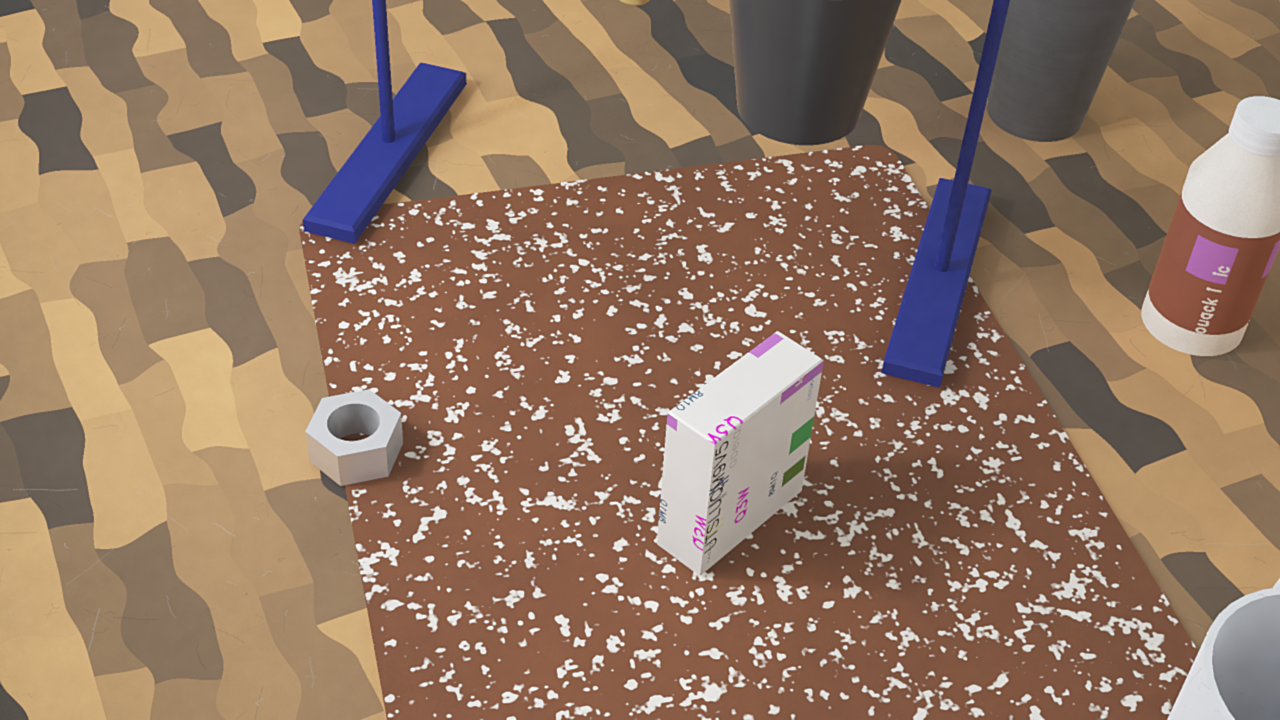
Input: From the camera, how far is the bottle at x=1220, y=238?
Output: approximately 0.811 m
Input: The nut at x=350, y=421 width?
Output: approximately 0.043 m
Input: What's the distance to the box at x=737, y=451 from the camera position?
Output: approximately 0.700 m
